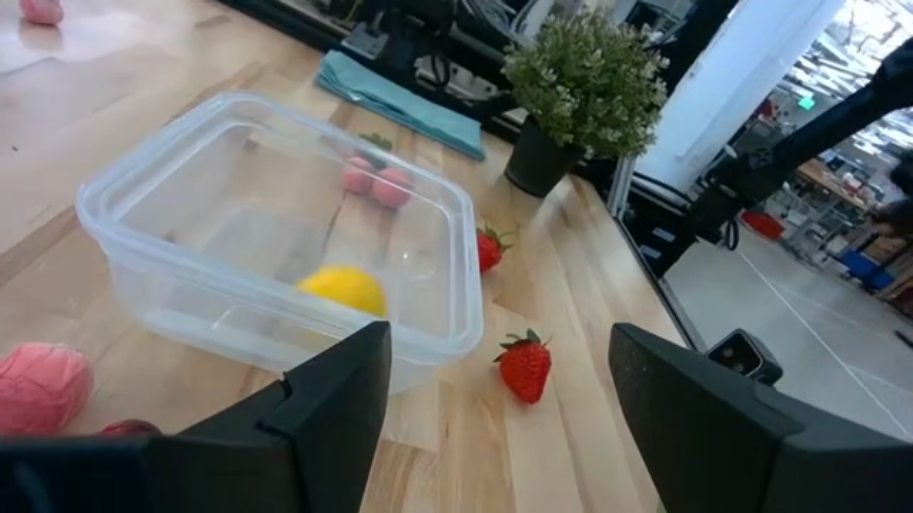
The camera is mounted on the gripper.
<question>If the arm is centered on the yellow lemon and needs to be centered on the strawberry at pixel column 524, row 361, does it move left or right in the camera view?</question>
<answer>right</answer>
<question>If the yellow lemon had been mistakenly moved to exactly where the strawberry at pixel column 524, row 361 is, which way would it need to go back in the image, left or right?</question>
<answer>left</answer>
